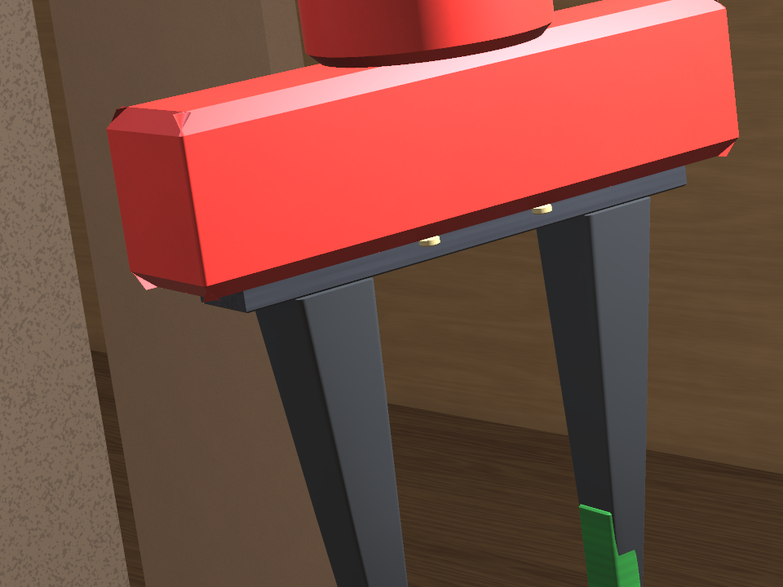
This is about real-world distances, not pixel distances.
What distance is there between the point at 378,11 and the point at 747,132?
2.946 m

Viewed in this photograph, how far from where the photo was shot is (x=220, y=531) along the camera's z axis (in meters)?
2.945

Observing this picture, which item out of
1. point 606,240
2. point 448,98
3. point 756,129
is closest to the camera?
point 448,98

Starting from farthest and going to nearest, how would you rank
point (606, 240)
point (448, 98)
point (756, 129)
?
point (756, 129) → point (606, 240) → point (448, 98)

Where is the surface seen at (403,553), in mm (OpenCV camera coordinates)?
(3, 62, 533)

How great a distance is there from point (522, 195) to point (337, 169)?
53 mm

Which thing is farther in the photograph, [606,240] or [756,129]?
[756,129]

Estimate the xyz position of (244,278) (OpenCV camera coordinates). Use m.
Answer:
(-0.032, -0.003, 0.488)

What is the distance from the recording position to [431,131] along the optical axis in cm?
51.2

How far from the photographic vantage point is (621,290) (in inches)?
22.05

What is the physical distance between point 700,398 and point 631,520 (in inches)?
120.46

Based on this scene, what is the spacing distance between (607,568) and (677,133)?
11.4 cm

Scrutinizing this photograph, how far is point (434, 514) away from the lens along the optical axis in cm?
353.9

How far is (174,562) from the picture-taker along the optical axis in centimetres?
304.3

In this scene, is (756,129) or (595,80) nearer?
(595,80)

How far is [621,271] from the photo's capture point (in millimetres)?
559

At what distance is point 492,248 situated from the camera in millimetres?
3888

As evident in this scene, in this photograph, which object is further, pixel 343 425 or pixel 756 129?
pixel 756 129

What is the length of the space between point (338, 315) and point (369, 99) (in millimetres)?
50

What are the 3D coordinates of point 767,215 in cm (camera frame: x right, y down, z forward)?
(57.2, -11.8, 340.1)

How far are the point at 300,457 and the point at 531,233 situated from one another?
3.287 metres

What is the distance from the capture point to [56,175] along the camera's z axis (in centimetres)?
204.3

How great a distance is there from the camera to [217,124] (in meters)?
0.480
